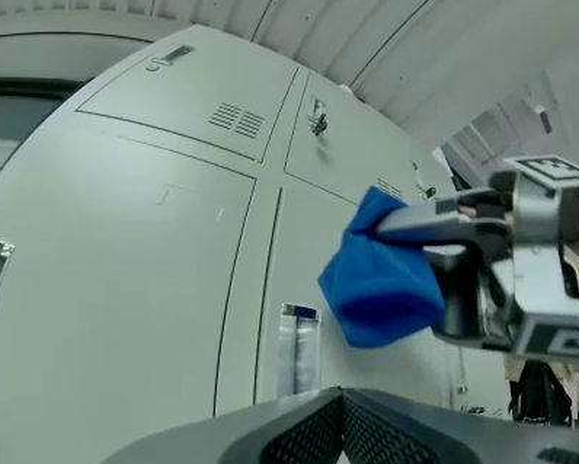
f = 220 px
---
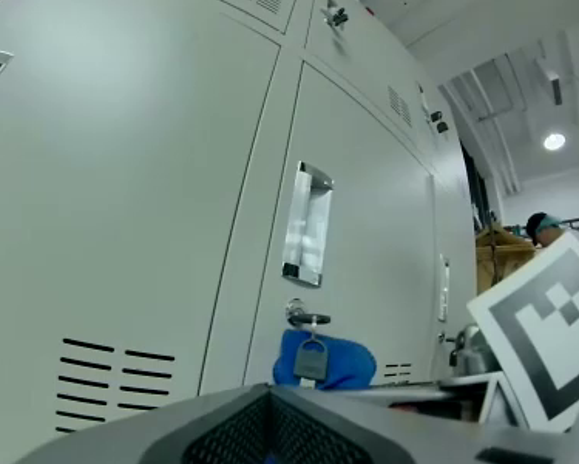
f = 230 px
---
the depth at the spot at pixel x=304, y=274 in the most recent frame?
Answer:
approximately 18.4 centimeters
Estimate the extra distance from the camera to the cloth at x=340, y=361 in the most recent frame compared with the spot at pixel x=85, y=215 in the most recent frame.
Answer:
approximately 3.1 centimeters
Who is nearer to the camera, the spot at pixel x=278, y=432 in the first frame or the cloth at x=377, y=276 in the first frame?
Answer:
the spot at pixel x=278, y=432 in the first frame
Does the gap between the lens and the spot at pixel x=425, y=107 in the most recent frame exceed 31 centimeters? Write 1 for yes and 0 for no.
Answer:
1
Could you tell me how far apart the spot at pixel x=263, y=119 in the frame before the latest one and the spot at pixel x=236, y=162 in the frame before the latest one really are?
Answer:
approximately 11.3 centimeters
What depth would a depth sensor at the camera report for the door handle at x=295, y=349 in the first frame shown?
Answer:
approximately 18.1 centimeters
